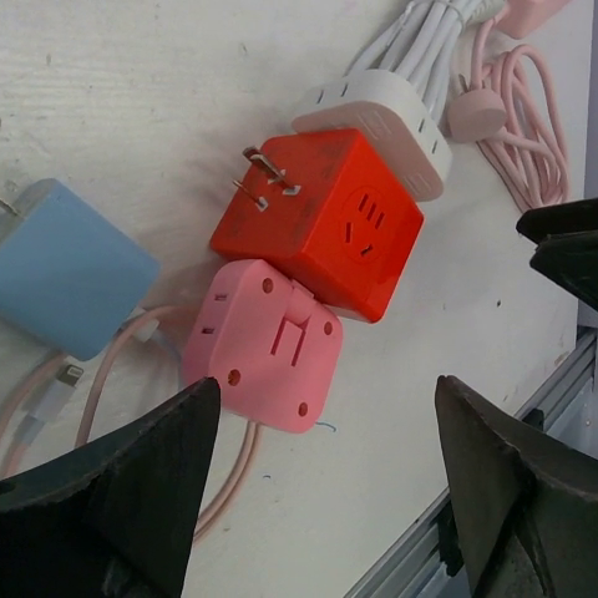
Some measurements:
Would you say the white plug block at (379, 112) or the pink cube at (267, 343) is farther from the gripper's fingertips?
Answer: white plug block
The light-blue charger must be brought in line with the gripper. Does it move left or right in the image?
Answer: right
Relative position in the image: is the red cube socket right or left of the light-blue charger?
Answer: right
